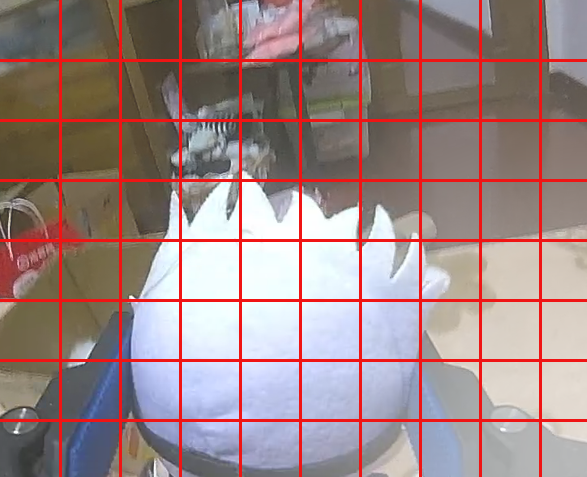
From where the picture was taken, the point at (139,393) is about 9.6 cm away.
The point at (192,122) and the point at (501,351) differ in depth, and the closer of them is the point at (501,351).
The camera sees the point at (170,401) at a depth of 8.9 cm.
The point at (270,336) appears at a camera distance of 8.6 cm.
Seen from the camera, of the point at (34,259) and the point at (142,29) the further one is the point at (142,29).
